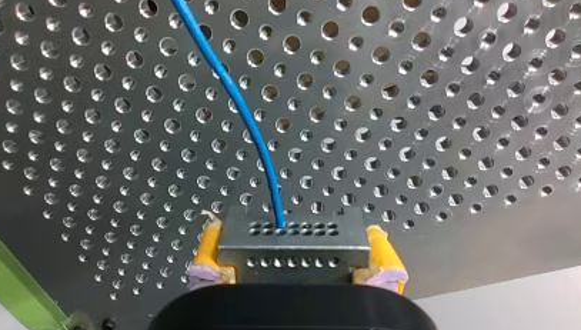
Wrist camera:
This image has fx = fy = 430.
Is it more than 4 inches from the camera to the perforated counter near 447,99? Answer yes or no.
yes
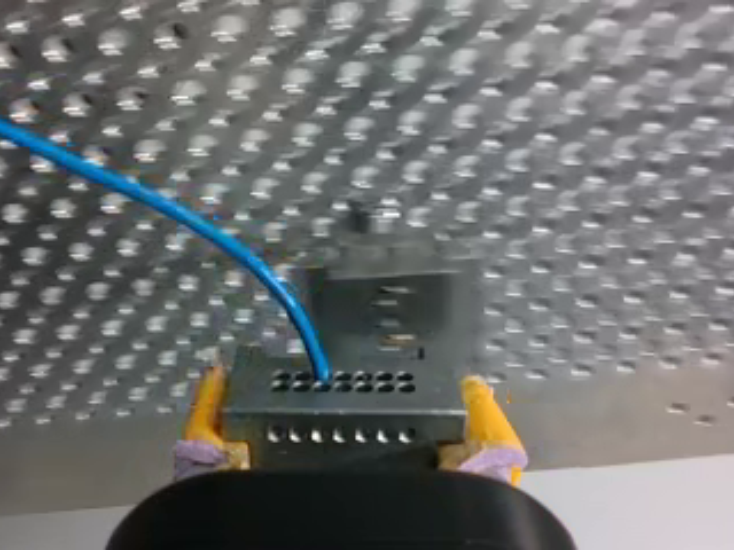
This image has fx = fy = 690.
Is it more than 2.7 inches from the camera to the connector near 352,411? Answer yes or no.
yes
